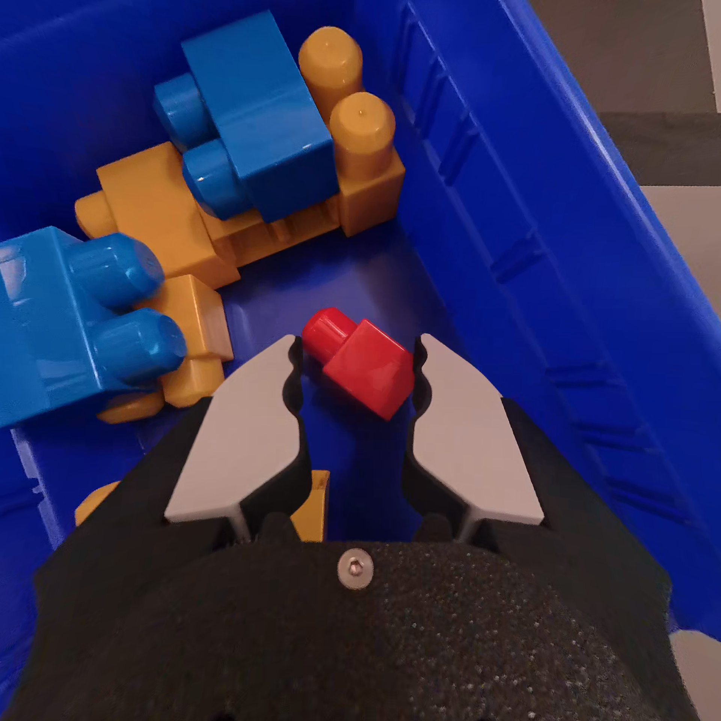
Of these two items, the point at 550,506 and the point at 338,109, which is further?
the point at 338,109

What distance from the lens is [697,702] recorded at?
0.506 ft

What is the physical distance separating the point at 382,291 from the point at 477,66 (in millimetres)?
98

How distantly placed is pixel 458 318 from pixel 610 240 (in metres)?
0.086

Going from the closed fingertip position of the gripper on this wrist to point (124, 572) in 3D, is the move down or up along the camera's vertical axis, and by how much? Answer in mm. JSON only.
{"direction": "down", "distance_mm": 45}

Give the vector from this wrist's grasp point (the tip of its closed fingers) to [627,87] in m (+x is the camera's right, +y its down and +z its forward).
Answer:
(0.168, -0.161, 0.046)

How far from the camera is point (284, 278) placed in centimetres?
17.4

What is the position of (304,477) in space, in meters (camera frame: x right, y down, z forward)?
(-0.014, 0.028, 0.074)

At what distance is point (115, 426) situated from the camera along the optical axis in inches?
5.95

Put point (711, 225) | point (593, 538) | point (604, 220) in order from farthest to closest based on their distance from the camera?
point (711, 225)
point (604, 220)
point (593, 538)

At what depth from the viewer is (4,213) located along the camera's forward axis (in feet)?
0.481

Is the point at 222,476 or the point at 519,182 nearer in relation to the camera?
the point at 222,476

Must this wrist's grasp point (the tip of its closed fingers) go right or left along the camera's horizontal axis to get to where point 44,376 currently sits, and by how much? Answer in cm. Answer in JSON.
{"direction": "left", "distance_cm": 10.6}

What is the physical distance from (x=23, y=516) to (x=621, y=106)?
0.361 meters

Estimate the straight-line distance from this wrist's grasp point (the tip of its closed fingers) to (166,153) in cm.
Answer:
12.9

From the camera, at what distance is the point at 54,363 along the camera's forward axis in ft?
0.339

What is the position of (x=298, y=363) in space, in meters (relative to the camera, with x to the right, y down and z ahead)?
(-0.026, 0.001, 0.124)

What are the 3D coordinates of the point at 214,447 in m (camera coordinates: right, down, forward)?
(-0.036, 0.021, 0.074)

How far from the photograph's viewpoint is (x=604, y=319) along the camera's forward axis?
3.55 inches

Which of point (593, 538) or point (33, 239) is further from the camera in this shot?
point (33, 239)

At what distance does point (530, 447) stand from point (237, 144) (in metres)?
0.140

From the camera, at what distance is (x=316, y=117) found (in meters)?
0.113

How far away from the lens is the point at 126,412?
0.451 feet

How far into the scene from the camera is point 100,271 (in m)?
0.110

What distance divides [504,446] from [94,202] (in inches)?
7.96

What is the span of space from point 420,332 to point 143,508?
0.470 feet

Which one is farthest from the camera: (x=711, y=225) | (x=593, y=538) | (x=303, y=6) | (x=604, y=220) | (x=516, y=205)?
(x=711, y=225)
